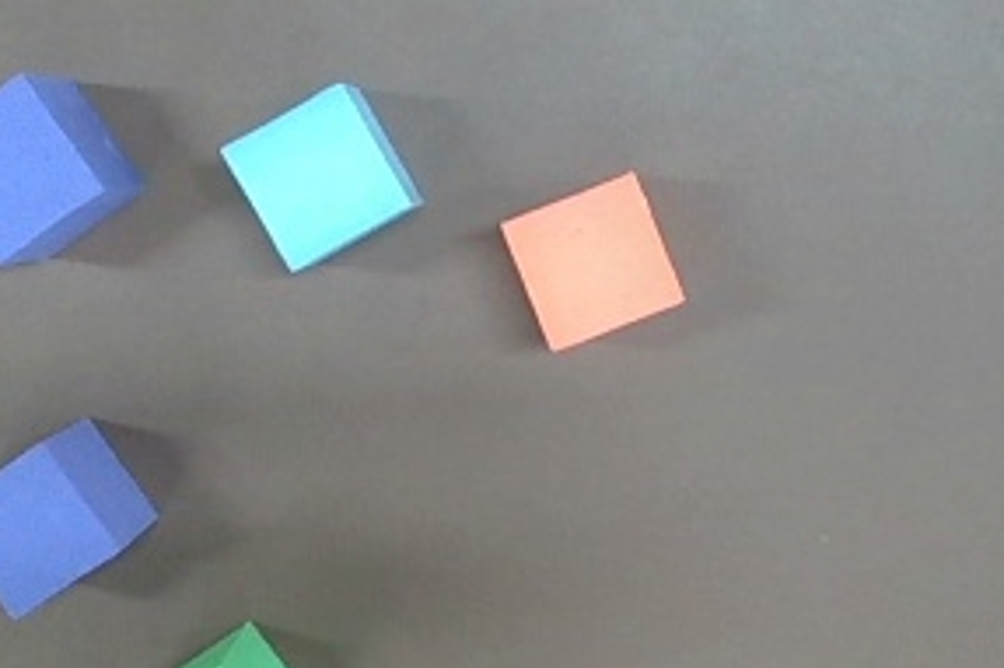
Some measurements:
Query: After mirroring the image left-to-right, is the light blue block at x=320, y=173 on the left or right side?
Result: right
Query: Moving from the light blue block at x=320, y=173 to the orange cube at x=592, y=260, does the horizontal pixel coordinate increase?
Result: yes
